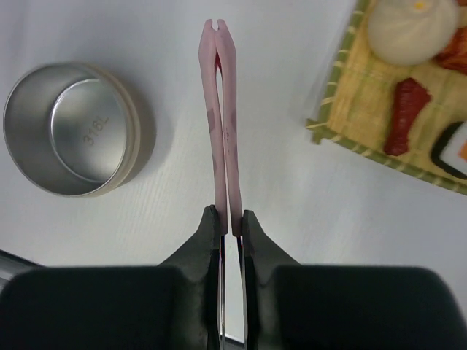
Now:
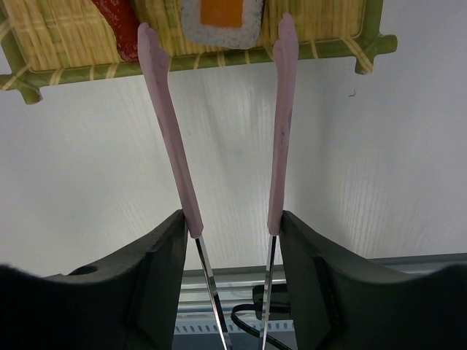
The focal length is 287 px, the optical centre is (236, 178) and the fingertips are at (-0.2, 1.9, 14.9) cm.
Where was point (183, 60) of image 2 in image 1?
[413, 169]
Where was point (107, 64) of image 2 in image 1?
[367, 147]
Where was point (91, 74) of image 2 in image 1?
[355, 147]
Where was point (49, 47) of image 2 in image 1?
[342, 120]
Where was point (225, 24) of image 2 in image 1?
out of view
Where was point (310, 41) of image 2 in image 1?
out of view
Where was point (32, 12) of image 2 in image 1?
[347, 100]
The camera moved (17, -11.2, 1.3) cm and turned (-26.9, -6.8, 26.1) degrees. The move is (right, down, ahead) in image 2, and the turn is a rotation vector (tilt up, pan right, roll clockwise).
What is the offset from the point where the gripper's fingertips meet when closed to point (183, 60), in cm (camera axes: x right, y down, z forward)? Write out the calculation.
In image 1: (413, 169)
Lens distortion: small
Without the rotation = (413, 169) rotated by (26.9, 6.8, -26.1) degrees = (446, -104)
Shift in x = 446 - 183 = 263 px
Pixels from centre = 446 - 236 = 210 px
Depth = (focal length * move right - pixels from centre * move ahead) / shift = (287 * 17 - 210 * 1.3) / 263 = (4879 - 273) / 263 = 4606 / 263 = 17.5 cm
Right of the camera = (x - centre x) * depth / focal length = (183 - 236) * 17.5 / 287 = -3.2 cm
Down from the camera = (y - centre y) * depth / focal length = (60 - 178) * 17.5 / 287 = -7.2 cm
From the fingertips = (right, down, depth) - fingertips = (-3.2, -7.2, 17.5) - (-0.2, 1.9, 14.9) = (-3.0, -9.1, 2.6) cm
Between the fingers? no
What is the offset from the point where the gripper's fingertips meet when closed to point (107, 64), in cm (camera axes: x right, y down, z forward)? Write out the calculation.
In image 1: (367, 147)
Lens distortion: small
Without the rotation = (367, 147) rotated by (26.9, 6.8, -26.1) degrees = (377, -102)
Shift in x = 377 - 107 = 270 px
Pixels from centre = 377 - 236 = 141 px
Depth = (focal length * move right - pixels from centre * move ahead) / shift = (287 * 17 - 141 * 1.3) / 270 = (4879 - 183.3) / 270 = 4695.7 / 270 = 17.4 cm
Right of the camera = (x - centre x) * depth / focal length = (107 - 236) * 17.4 / 287 = -7.8 cm
Down from the camera = (y - centre y) * depth / focal length = (64 - 178) * 17.4 / 287 = -6.9 cm
From the fingertips = (right, down, depth) - fingertips = (-7.8, -6.9, 17.4) - (-0.2, 1.9, 14.9) = (-7.6, -8.8, 2.5) cm
Between the fingers? no
